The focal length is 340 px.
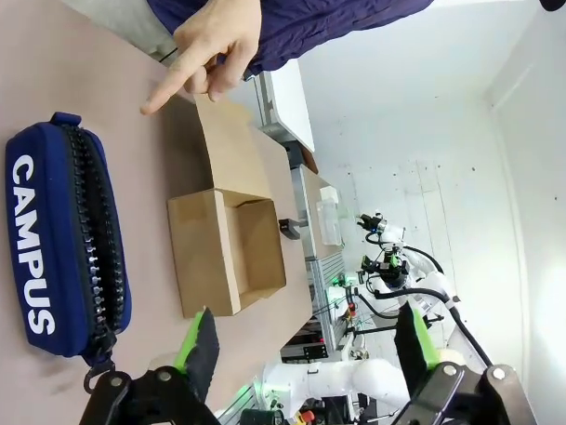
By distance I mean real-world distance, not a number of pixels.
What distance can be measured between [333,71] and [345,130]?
98.9 centimetres

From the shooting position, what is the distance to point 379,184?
325.3cm

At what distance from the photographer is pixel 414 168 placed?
10.320 ft

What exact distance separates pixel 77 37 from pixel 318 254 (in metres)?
1.71

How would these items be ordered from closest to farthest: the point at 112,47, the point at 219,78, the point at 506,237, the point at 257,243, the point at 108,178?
the point at 108,178, the point at 219,78, the point at 112,47, the point at 257,243, the point at 506,237

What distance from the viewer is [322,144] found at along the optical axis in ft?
11.28

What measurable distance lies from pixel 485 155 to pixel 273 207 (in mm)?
3061

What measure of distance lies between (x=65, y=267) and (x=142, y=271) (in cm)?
20.0

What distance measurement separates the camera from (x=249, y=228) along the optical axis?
70.4 cm

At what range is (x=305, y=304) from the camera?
103.7 centimetres

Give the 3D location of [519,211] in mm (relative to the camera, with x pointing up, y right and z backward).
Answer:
(11, 2307, -2713)

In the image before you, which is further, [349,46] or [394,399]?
[349,46]

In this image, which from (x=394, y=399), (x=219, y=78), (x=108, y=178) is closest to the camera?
(x=108, y=178)

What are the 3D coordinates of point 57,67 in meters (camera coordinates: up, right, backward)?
(0.171, -0.267, -0.308)

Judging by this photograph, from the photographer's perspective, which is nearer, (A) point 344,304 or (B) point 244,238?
(B) point 244,238

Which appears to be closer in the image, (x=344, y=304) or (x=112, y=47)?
(x=112, y=47)

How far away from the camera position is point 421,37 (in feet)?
6.52

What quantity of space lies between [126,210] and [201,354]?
1.089 feet

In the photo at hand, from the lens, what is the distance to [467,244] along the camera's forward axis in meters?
2.96

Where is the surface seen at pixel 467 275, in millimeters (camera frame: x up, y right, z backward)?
(-625, 1828, -2947)

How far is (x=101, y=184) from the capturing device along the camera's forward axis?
0.820 feet

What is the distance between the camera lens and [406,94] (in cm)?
289.8

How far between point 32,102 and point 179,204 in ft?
0.86
